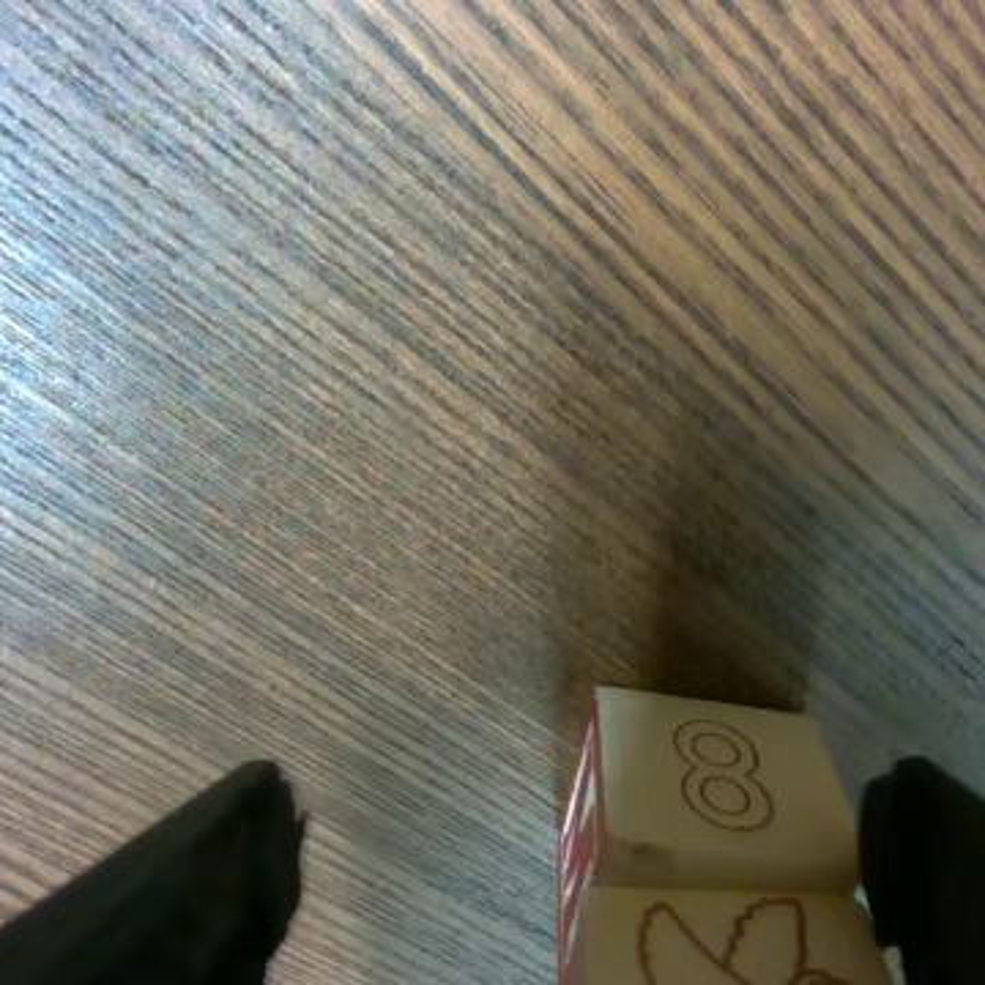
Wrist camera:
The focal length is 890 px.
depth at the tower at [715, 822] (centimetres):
10
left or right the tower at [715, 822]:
right
